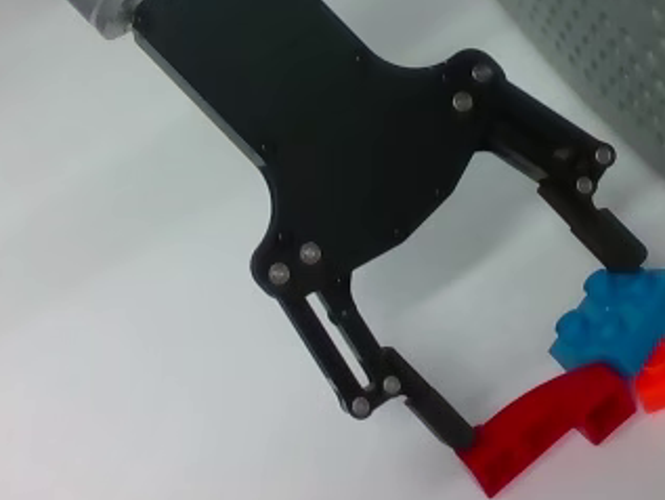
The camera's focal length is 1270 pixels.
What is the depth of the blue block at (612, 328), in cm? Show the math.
Real span ≈ 3.3 cm
Edges: (588, 364), (654, 269)
Span in the image = √((654 - 588)² + (364 - 269)²) = 116 px
Distance from the camera = focal length · real span / span in the image = 1270 · 3.3 / 116 = 36.1 cm
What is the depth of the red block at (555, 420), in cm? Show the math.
Real span ≈ 4.8 cm
Edges: (467, 465), (626, 385)
Span in the image = √((626 - 467)² + (465 - 385)²) = 178 px
Distance from the camera = focal length · real span / span in the image = 1270 · 4.8 / 178 = 34.2 cm
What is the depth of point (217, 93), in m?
0.310
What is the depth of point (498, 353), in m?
0.380
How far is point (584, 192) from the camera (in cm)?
35.0
